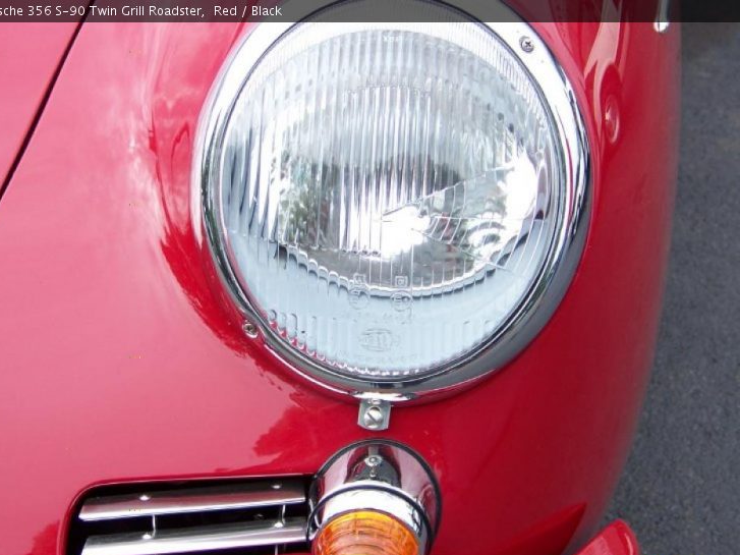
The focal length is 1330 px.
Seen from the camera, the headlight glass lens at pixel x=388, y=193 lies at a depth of 0.602 m.
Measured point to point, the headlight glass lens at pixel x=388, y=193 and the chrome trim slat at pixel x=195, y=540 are 0.187 m apart.
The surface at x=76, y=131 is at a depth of 0.643 m.
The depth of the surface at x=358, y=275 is 0.606 m.
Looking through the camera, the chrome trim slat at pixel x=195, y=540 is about 0.630 m away.
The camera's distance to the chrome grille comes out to 0.656 m.
